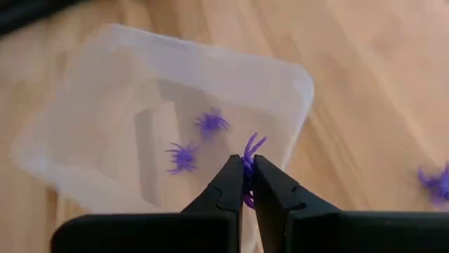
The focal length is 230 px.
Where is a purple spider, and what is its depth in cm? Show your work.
Pixel: (211, 123)
Edge pixels: (200, 130), (222, 117)
Size in the image = sqrt((222 - 200)^2 + (130 - 117)^2) = 26 px
Physical size: about 2.3 cm
Depth = focal length * physical size / size in the image = 230 * 2.3 / 26 = 20.3 cm
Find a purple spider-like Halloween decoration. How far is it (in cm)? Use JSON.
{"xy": [248, 161], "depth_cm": 10.5}
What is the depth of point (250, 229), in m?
0.168
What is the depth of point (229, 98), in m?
0.211
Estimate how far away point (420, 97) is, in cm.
17.4
